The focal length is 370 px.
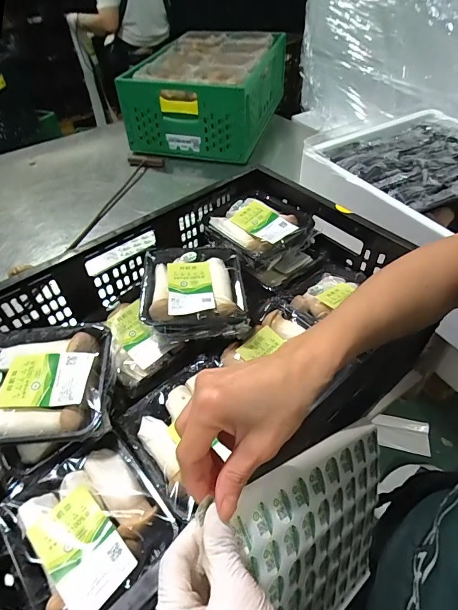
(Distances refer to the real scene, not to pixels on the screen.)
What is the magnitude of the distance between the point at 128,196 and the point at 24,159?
0.409 meters

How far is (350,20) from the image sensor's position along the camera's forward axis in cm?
111.4

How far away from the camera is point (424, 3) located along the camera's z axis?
34.89 inches

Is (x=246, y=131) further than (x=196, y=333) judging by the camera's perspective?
Yes

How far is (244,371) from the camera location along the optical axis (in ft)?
0.826

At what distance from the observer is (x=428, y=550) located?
0.938 feet

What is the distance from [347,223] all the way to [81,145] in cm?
105.7

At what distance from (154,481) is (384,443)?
111.6 centimetres

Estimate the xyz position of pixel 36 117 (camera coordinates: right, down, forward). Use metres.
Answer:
(-0.896, -0.874, 1.704)

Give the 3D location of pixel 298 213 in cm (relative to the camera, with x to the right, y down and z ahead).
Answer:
(11.4, -15.1, 60.4)

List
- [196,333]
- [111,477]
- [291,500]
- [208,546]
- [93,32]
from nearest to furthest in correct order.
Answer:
[208,546]
[291,500]
[111,477]
[196,333]
[93,32]

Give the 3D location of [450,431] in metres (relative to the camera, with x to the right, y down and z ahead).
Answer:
(0.779, 0.446, 1.285)

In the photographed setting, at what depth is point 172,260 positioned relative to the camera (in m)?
0.542

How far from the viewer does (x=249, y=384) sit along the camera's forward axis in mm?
240

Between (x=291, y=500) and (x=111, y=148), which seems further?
(x=111, y=148)

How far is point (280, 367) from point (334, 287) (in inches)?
13.43

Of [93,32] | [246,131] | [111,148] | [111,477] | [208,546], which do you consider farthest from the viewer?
[93,32]

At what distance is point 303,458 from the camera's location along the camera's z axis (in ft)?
1.017

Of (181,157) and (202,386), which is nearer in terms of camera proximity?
(202,386)

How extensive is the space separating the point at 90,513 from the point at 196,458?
200mm

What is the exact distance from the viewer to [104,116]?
6.949 feet

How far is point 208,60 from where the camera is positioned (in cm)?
110.9

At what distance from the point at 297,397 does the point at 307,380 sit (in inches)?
0.55
